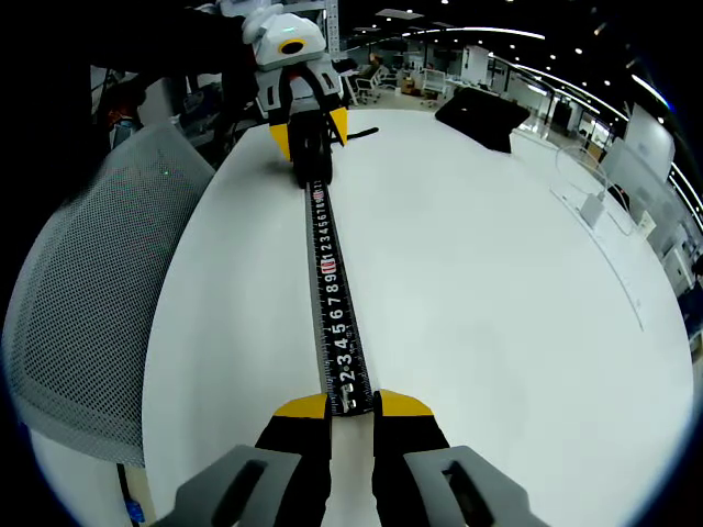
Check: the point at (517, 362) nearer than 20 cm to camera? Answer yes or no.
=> yes
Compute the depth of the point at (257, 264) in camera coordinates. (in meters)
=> 0.185
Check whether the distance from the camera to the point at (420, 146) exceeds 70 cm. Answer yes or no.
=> no
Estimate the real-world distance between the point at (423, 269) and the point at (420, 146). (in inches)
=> 9.7
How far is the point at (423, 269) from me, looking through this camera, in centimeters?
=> 17.6
